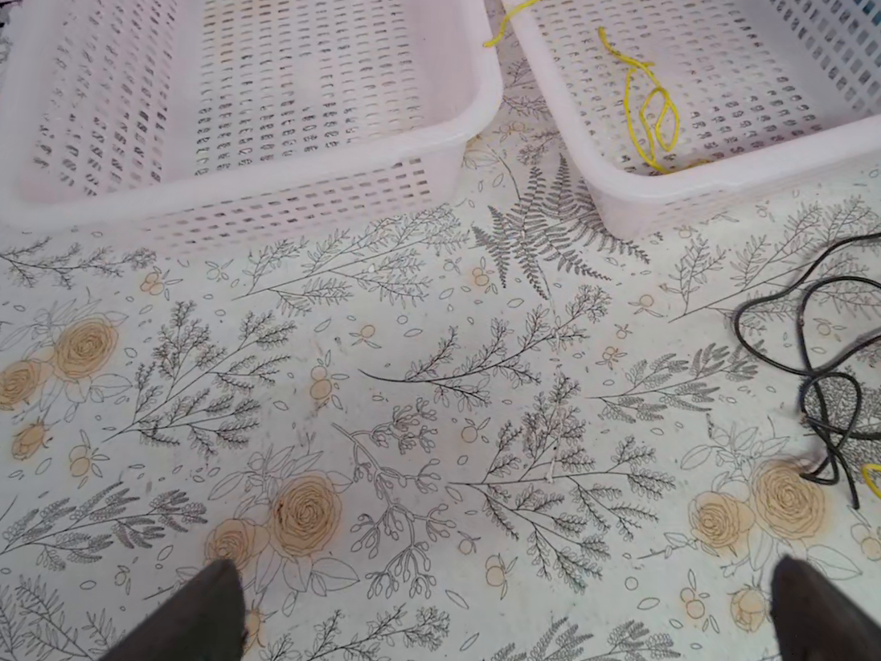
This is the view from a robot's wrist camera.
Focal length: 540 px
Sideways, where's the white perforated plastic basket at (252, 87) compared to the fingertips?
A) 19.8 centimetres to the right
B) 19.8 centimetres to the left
B)
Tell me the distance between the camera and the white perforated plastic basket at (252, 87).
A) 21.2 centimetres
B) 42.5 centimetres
B)
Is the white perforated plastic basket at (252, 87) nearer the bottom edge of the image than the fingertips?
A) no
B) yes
A)
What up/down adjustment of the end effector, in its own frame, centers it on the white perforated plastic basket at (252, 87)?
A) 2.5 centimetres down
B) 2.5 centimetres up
B)
